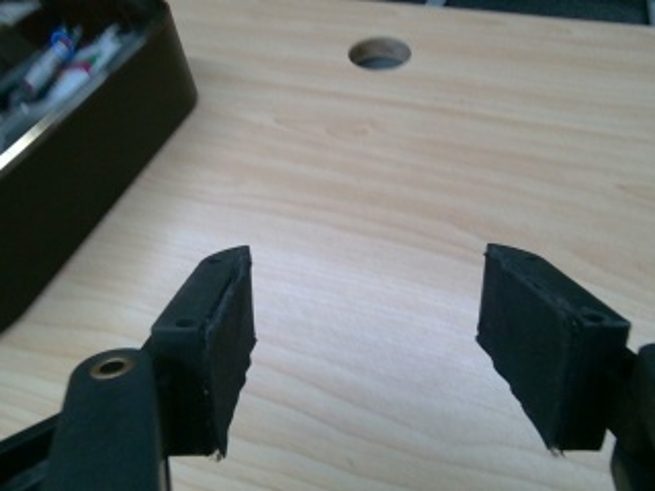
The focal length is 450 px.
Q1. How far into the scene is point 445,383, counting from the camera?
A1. 194 mm

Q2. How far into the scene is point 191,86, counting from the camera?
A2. 320 mm

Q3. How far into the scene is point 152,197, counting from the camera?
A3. 274 mm

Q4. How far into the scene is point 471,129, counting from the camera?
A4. 292 mm

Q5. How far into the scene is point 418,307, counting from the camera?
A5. 217 mm

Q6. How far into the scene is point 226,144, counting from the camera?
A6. 299 mm

